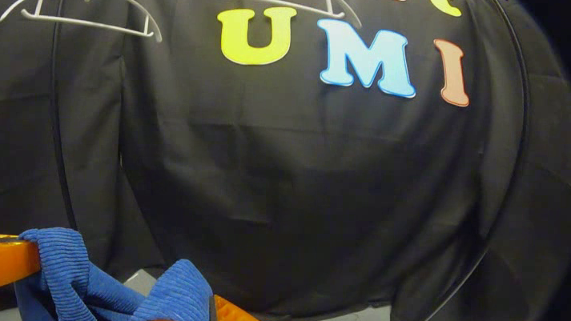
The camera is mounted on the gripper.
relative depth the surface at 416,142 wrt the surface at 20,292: 78.9 centimetres
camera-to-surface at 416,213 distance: 93.4 centimetres
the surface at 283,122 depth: 90.7 centimetres
